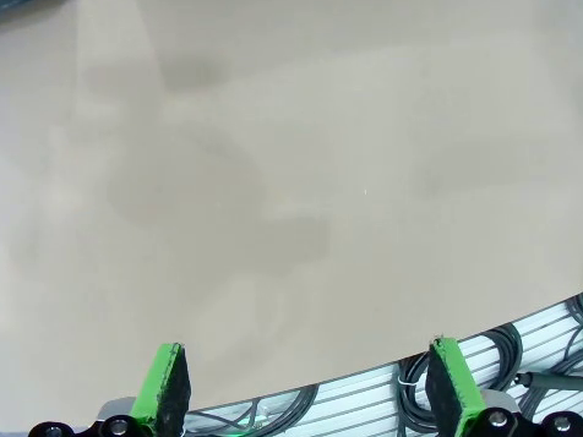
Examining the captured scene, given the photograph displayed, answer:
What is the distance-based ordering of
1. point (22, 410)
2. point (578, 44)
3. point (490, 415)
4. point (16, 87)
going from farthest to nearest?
point (22, 410), point (578, 44), point (16, 87), point (490, 415)

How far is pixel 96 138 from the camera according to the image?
25.2 centimetres

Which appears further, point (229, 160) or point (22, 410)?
point (22, 410)

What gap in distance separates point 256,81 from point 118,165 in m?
0.10

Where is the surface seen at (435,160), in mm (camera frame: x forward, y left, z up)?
(281, -95, 38)

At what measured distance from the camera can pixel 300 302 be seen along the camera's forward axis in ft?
0.99

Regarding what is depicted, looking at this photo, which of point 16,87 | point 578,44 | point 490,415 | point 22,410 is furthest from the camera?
point 22,410

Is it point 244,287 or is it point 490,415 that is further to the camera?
point 244,287

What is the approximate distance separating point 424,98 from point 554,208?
143 mm

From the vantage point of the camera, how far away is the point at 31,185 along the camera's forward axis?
0.26 meters

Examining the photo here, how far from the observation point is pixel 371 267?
300 millimetres

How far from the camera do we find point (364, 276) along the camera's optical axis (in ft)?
0.99

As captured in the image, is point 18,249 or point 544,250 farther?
point 544,250

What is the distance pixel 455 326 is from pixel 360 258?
0.10 metres

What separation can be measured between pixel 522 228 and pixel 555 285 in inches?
2.87

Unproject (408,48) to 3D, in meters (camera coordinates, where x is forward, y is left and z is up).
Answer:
(0.255, -0.072, 0.106)

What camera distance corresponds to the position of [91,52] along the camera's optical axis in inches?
9.24

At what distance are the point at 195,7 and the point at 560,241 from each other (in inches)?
12.51

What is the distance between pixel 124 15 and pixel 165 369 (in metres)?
0.21

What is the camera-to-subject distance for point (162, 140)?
0.844 ft

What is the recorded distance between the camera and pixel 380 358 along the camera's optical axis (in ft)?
1.07

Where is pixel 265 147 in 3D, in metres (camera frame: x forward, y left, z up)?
(0.266, 0.016, 0.043)

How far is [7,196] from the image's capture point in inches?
10.02
